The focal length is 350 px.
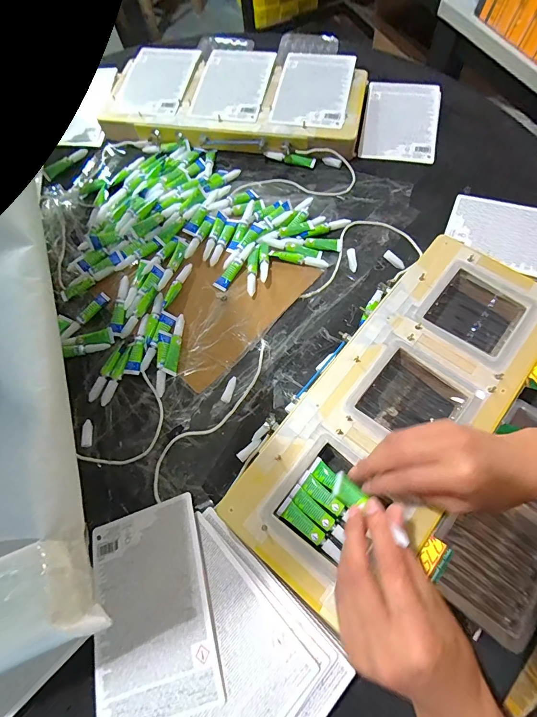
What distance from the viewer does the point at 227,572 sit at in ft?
1.079

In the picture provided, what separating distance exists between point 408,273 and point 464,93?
0.416 meters

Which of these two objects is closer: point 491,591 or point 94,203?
point 491,591

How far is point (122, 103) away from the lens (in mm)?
583

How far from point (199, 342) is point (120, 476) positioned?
0.591 ft

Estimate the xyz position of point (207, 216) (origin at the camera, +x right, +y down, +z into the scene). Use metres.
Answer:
(-0.088, -0.205, 0.509)

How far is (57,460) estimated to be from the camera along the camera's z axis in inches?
10.40

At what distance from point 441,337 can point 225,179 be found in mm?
398

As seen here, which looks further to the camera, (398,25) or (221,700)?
(398,25)

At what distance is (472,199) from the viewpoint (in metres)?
0.502

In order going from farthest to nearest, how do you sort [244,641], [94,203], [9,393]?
[94,203], [244,641], [9,393]

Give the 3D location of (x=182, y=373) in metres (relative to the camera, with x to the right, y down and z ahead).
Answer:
(-0.106, 0.019, 0.435)

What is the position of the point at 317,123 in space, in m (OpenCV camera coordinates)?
(0.075, -0.362, 0.541)

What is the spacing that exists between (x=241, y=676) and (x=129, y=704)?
100mm

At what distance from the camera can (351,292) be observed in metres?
0.469

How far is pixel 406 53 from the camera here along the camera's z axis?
1261 mm

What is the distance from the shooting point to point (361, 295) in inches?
18.28

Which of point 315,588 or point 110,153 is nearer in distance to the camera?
point 315,588

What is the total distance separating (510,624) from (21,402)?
0.451 meters

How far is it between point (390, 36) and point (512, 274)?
4.521ft

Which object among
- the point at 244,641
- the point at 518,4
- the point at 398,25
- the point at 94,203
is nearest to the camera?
the point at 244,641

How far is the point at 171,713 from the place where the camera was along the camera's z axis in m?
0.285

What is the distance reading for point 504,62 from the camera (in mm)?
646
